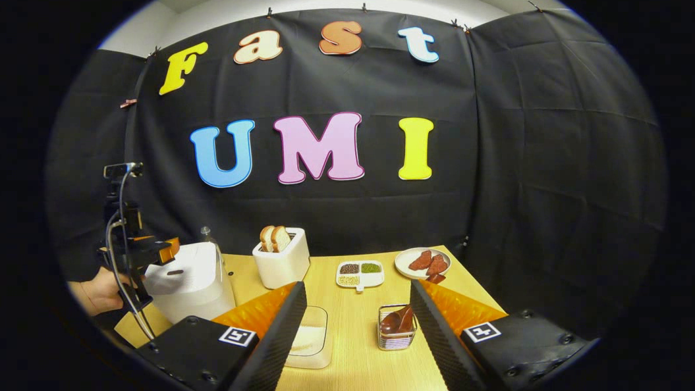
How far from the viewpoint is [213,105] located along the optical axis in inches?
28.87

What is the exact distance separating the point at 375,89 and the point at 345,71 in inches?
6.33

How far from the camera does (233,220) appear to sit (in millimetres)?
870

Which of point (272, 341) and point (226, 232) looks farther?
point (226, 232)

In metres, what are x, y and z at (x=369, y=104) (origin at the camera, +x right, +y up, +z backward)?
(0.088, 0.427, -0.804)

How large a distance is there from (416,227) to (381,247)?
19.3 centimetres

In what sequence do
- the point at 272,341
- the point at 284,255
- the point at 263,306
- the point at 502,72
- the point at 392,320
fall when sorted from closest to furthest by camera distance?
1. the point at 272,341
2. the point at 263,306
3. the point at 392,320
4. the point at 284,255
5. the point at 502,72

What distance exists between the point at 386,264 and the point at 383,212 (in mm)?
277

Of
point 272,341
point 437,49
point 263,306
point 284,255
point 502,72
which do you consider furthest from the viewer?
point 437,49

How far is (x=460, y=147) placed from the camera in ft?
2.891

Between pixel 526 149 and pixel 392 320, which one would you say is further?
pixel 526 149

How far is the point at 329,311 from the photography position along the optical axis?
49.5cm

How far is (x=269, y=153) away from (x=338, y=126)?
309 mm

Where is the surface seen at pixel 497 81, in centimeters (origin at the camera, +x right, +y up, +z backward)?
(74.0, 63.6, -69.6)

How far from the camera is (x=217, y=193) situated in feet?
2.735

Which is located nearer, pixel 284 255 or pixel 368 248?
pixel 284 255

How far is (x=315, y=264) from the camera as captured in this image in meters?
0.752

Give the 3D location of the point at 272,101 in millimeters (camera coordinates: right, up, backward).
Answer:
(-319, 443, -766)

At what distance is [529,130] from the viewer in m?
0.615

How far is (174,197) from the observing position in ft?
2.503

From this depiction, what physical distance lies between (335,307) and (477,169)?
0.947 meters

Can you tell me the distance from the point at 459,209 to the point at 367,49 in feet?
3.219

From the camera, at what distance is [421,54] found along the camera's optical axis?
2.479 ft
